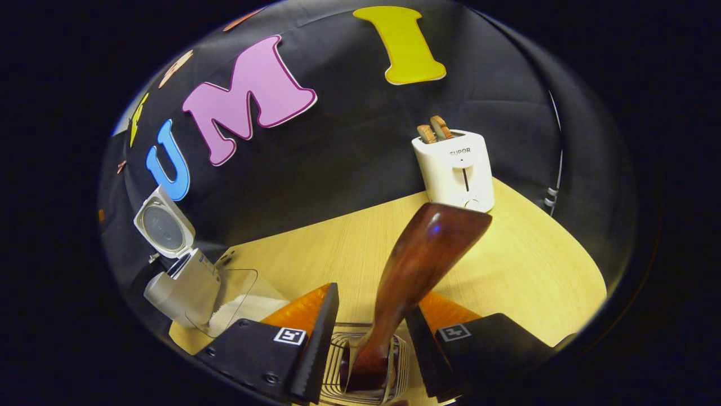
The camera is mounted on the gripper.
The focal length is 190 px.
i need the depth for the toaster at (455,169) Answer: 0.248 meters
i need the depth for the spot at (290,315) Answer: 0.087 meters
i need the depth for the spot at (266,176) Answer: 0.445 meters
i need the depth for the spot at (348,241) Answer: 0.410 meters
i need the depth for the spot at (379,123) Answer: 0.375 meters
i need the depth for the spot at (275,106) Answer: 0.308 meters
